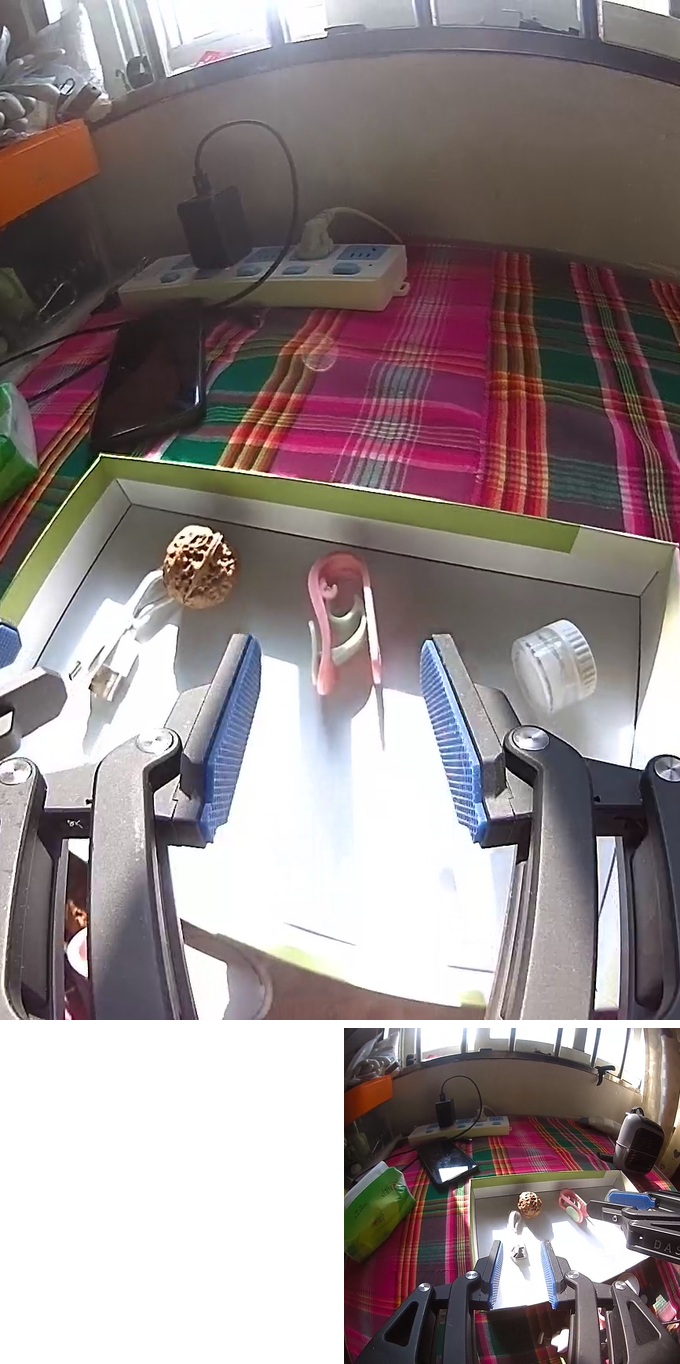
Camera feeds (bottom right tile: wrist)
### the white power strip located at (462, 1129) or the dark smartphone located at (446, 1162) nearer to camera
dark smartphone

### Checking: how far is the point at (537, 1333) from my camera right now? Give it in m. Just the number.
0.104

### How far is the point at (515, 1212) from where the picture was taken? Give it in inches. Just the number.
7.4

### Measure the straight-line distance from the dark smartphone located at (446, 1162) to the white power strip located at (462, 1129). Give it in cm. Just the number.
11.9

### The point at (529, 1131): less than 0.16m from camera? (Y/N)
N

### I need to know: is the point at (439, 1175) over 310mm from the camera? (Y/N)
N

